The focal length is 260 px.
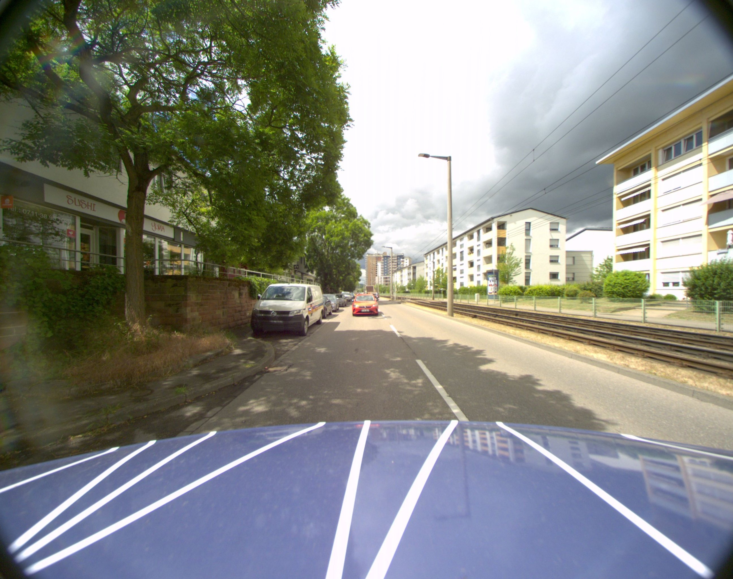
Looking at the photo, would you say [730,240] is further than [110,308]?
Yes

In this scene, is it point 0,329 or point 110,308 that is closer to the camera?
point 0,329

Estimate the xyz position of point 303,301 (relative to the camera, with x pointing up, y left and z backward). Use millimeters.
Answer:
(-353, 2397, -9606)

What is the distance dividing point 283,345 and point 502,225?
47.0 metres

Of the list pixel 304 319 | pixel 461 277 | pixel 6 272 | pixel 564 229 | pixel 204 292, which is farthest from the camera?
pixel 461 277

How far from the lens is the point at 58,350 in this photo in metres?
4.74

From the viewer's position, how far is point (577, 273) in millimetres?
43504

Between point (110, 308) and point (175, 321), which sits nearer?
point (110, 308)

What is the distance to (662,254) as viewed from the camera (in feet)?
71.5

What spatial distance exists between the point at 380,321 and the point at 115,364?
11049mm

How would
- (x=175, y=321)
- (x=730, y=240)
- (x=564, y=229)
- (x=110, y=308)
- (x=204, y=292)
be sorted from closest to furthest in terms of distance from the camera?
1. (x=110, y=308)
2. (x=175, y=321)
3. (x=204, y=292)
4. (x=730, y=240)
5. (x=564, y=229)

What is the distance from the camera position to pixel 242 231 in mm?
4106

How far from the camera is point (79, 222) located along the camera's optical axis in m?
8.19

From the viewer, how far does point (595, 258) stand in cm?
4338

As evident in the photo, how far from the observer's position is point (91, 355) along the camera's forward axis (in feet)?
14.6

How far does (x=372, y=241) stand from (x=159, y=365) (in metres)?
27.7

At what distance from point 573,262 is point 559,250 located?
172 inches

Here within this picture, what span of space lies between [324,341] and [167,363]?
16.0 ft

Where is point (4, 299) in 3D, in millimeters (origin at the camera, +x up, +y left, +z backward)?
(-97, 4679, -3314)

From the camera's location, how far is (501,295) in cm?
2960

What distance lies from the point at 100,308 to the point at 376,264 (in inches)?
2845

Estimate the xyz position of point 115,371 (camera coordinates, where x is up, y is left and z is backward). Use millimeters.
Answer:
(-1299, 4130, -4218)

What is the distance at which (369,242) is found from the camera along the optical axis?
30566 millimetres
